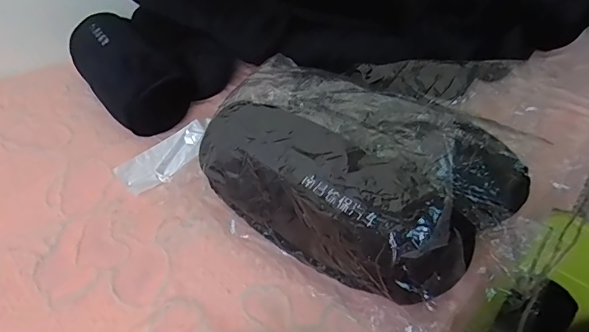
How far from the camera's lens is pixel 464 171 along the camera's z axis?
0.458 meters

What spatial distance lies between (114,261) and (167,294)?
0.249 feet

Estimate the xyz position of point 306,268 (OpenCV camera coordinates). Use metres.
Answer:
(0.013, 0.107, 0.441)

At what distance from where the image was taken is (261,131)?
0.462 meters

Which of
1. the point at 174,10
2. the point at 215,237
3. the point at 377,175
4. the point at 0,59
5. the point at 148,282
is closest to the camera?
the point at 377,175

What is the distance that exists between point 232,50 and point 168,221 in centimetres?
35.4

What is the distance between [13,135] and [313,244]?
0.485 meters

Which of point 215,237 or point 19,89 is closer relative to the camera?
point 215,237

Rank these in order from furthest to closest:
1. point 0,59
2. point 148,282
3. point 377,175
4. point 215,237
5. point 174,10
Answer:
point 0,59 → point 174,10 → point 215,237 → point 148,282 → point 377,175

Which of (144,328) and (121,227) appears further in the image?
(121,227)

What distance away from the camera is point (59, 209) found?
503 mm

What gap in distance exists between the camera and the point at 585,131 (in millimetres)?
687

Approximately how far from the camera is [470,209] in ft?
1.476

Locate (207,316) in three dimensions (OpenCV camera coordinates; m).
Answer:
(-0.083, 0.145, 0.403)

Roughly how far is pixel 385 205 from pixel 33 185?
443 millimetres

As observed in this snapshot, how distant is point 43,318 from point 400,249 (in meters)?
0.333

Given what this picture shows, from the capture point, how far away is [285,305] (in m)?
0.422

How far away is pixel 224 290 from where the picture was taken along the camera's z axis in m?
0.432

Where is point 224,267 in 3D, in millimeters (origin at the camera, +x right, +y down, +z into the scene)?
(-75, 109, 451)

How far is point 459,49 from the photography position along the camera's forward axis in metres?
0.718

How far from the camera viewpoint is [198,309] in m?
0.408

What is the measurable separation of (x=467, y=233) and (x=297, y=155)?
179 mm

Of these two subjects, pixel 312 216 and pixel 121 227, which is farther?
pixel 121 227
